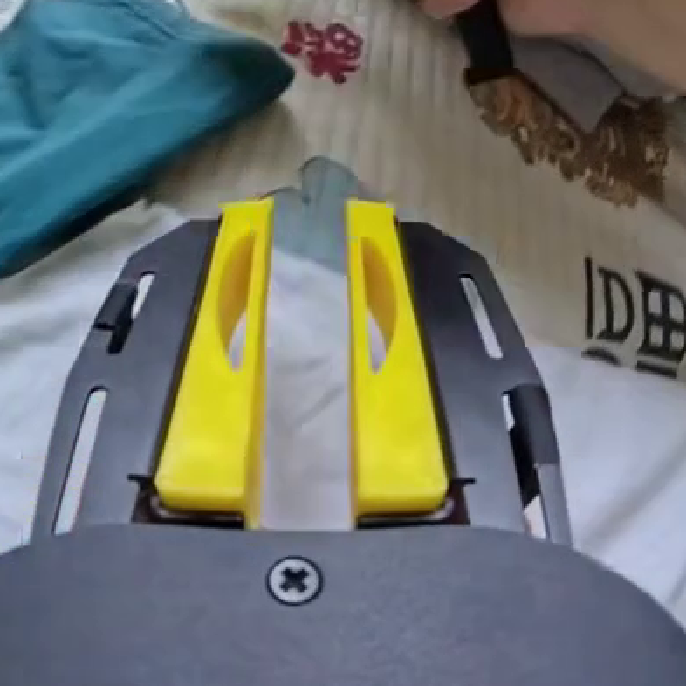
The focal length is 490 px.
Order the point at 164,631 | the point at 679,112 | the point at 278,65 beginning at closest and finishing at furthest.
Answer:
the point at 164,631
the point at 278,65
the point at 679,112

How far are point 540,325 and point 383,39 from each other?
21.3 cm

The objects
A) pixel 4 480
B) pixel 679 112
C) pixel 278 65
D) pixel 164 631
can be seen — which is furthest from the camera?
pixel 679 112

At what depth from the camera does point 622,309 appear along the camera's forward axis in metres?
0.278

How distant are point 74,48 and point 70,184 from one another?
9.7 centimetres

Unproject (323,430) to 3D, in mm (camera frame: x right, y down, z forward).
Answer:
(-8, 38, 215)

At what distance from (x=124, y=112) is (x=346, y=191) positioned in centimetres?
12.8

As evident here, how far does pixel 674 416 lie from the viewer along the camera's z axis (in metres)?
0.258

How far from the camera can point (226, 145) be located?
0.809ft

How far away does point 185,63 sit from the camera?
231 millimetres

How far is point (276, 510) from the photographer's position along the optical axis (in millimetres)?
204

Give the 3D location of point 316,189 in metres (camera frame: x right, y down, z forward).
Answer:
(-0.014, -0.081, 0.252)

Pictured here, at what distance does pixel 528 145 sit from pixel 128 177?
24.7 cm

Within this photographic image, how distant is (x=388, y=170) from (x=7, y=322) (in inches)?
8.41

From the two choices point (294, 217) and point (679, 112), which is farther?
point (679, 112)

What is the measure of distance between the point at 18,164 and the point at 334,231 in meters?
0.168

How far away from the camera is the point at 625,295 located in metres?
0.281

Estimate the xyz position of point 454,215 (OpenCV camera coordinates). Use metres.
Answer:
(0.064, -0.069, 0.267)

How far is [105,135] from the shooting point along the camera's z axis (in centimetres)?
21.5

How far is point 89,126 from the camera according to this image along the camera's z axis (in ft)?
0.706

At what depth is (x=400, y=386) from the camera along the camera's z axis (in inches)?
3.24

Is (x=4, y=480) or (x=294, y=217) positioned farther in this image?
(x=294, y=217)

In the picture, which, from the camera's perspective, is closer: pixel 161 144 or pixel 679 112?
pixel 161 144
